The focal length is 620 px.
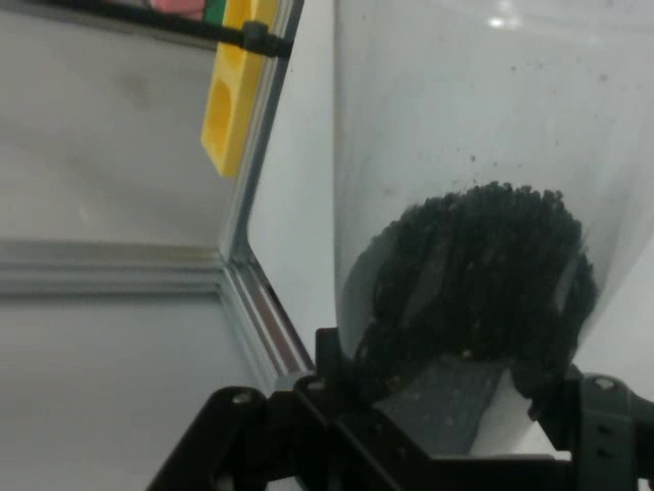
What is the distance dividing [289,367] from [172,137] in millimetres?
781

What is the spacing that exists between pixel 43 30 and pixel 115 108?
0.39 metres

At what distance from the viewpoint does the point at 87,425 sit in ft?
2.43

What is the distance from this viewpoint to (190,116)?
1553 millimetres

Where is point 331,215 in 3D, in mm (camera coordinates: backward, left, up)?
(-651, -4, 31)

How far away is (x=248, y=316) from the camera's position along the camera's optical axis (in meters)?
0.94

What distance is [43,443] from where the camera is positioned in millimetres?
701

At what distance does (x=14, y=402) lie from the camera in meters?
0.73

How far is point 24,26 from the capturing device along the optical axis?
1.59m

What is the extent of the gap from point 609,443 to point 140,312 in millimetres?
894

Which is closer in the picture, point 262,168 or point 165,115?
point 262,168

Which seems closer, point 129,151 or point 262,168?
point 262,168

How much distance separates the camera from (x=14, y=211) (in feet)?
3.34

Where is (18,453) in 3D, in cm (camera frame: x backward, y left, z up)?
(-68.1, 33.7, -22.8)

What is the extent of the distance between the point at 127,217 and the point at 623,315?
0.96 meters

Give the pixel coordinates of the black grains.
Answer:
(480, 277)

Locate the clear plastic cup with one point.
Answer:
(491,153)

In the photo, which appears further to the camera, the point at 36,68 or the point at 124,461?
the point at 36,68

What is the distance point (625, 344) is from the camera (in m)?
0.34
